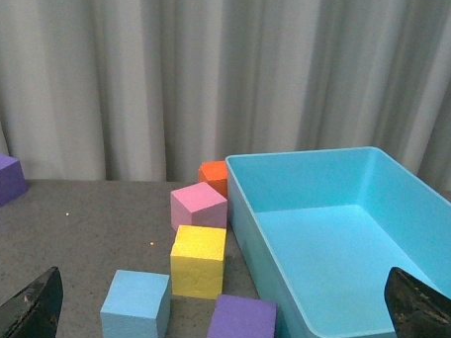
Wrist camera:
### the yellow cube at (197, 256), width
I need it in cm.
My estimate is 6.2 centimetres.

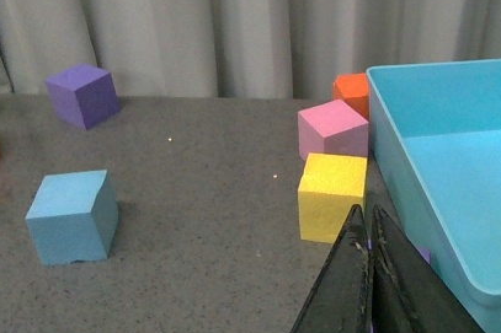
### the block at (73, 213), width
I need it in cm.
My estimate is 8.0 centimetres.

